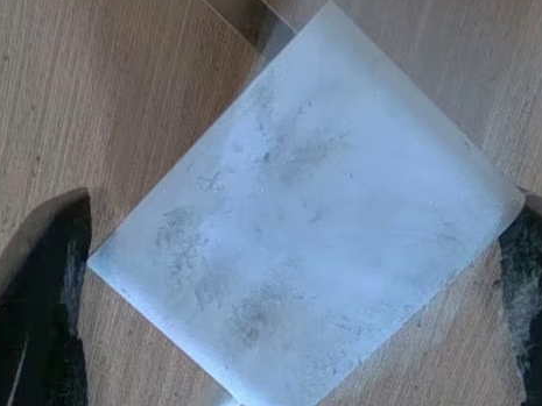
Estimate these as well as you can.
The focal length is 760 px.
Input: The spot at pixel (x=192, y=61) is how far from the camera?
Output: 15 centimetres
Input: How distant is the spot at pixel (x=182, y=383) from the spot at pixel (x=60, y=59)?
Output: 8 centimetres
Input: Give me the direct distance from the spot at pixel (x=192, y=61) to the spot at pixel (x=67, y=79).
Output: 3 centimetres
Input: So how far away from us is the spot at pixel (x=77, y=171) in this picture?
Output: 16 centimetres
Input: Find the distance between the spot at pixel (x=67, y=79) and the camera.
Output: 16 centimetres
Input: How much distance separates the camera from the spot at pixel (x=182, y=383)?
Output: 17 centimetres
